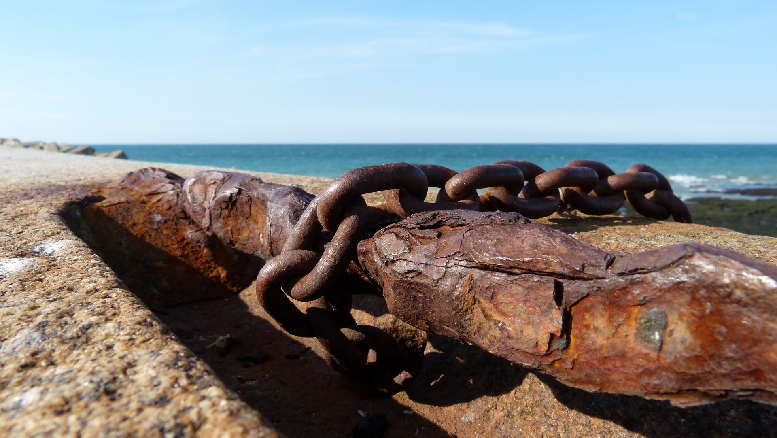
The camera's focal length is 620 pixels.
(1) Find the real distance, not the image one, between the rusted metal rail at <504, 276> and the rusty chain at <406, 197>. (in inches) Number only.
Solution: 7.8
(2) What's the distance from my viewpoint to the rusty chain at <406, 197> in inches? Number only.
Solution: 27.2
